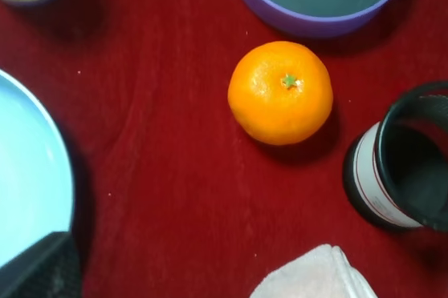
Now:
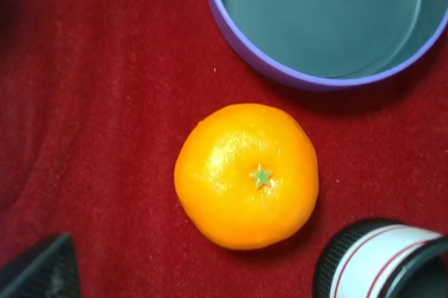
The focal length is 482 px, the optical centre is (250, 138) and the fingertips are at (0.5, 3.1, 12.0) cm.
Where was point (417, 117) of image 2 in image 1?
[403, 49]
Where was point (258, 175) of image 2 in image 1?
[286, 79]
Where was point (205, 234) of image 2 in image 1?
[254, 135]
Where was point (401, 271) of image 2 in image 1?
[392, 109]
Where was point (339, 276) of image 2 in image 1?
[357, 151]
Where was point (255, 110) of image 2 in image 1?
[279, 44]
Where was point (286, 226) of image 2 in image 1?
[313, 117]
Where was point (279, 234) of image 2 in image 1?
[309, 126]
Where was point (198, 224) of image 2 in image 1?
[248, 127]
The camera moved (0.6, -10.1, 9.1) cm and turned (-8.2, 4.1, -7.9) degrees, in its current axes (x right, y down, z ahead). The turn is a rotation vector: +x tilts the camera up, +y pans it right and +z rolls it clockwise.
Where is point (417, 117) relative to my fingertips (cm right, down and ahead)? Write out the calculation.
In image 1: (403, 49)
Lens distortion: small
Without the rotation = (403, 49) rotated by (8.2, -4.1, 7.9) degrees = (386, -2)
Disparity in y = -2 - 117 = -119 px
Pixels from centre = -2 - 138 = -140 px
Depth = (focal length * move down - pixels from centre * move ahead) / disparity = (482 * (-10.1) - (-140) * 9.1) / (-119) = (-4868.2 - (-1274)) / (-119) = -3594.2 / (-119) = 30.2 cm
Right of the camera = (x - centre x) * depth / focal length = (417 - 250) * 30.2 / 482 = 10.5 cm
Down from the camera = (y - centre y) * depth / focal length = (117 - 138) * 30.2 / 482 = -1.3 cm
Offset = (right, down, depth) - fingertips = (10.5, -1.3, 30.2) - (0.5, 3.1, 12.0) = (10.0, -4.4, 18.2) cm
Between the fingers? no
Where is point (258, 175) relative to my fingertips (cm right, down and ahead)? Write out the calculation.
In image 1: (286, 79)
Lens distortion: small
Without the rotation = (286, 79) rotated by (8.2, -4.1, 7.9) degrees = (265, 11)
Disparity in y = 11 - 175 = -164 px
Pixels from centre = 11 - 138 = -127 px
Depth = (focal length * move down - pixels from centre * move ahead) / disparity = (482 * (-10.1) - (-127) * 9.1) / (-164) = (-4868.2 - (-1155.7)) / (-164) = -3712.5 / (-164) = 22.6 cm
Right of the camera = (x - centre x) * depth / focal length = (258 - 250) * 22.6 / 482 = 0.4 cm
Down from the camera = (y - centre y) * depth / focal length = (175 - 138) * 22.6 / 482 = 1.7 cm
Offset = (right, down, depth) - fingertips = (0.4, 1.7, 22.6) - (0.5, 3.1, 12.0) = (-0.1, -1.4, 10.6) cm
Between the fingers? no
